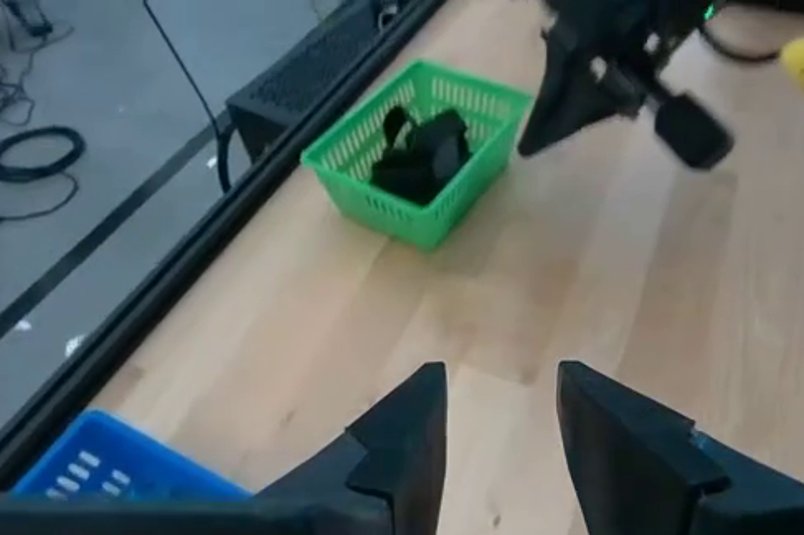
Which horizontal direction in the frame leads the blue basket seen at (106, 461) to the green basket seen at (428, 88)? -> right
Which direction in the image, down or up, should the blue basket seen at (106, 461) be moved toward the green basket seen at (428, 88)? -> up
The blue basket seen at (106, 461) is where the green basket seen at (428, 88) needs to go. Does it have to move closer to the camera or farther from the camera? -> closer
Would a finger opening of 3 in be too small for the green basket seen at (428, 88)? -> yes
